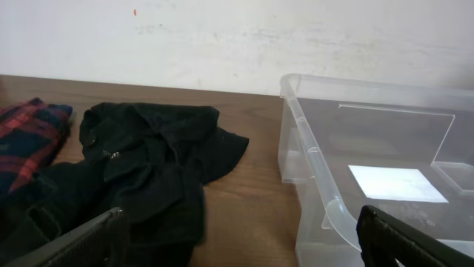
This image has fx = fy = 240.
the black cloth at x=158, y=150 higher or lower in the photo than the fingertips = higher
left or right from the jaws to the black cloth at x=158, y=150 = left
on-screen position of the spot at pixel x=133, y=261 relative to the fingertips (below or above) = below
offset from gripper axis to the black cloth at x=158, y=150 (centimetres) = 10 left, then 7 down
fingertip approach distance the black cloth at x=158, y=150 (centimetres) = 18
